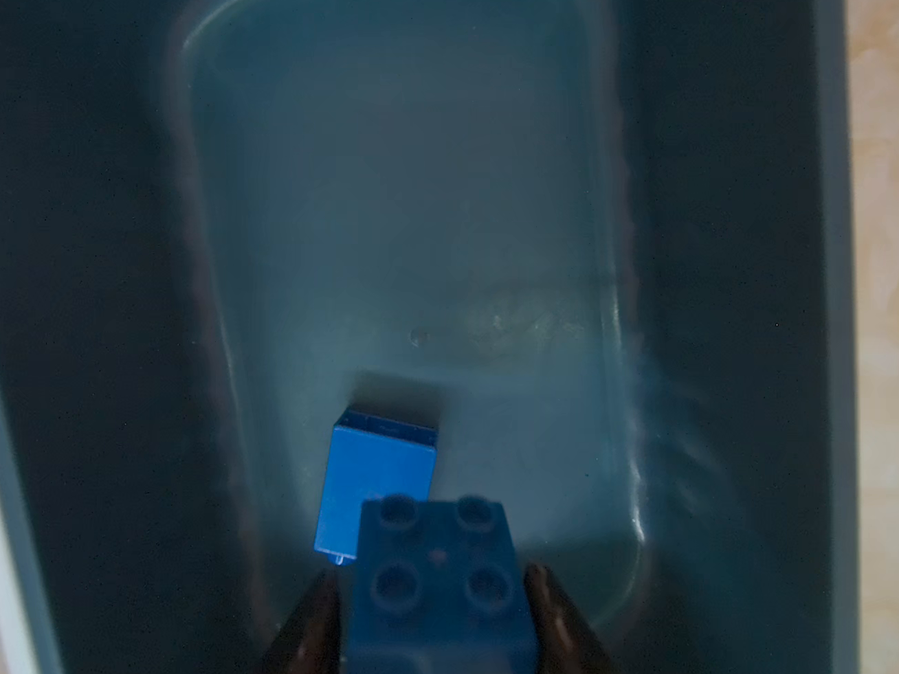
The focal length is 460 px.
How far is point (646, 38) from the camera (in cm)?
12.5
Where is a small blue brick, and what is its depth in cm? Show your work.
Location: (440, 638)
Edge pixels: (350, 610), (529, 610)
Size in pixels = 529 − 350 = 179 px
Actual size ≈ 2.9 cm
Distance = focal length × actual size / size in pixels = 460 × 2.9 / 179 = 7.5 cm
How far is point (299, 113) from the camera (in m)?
0.14
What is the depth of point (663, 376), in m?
0.14
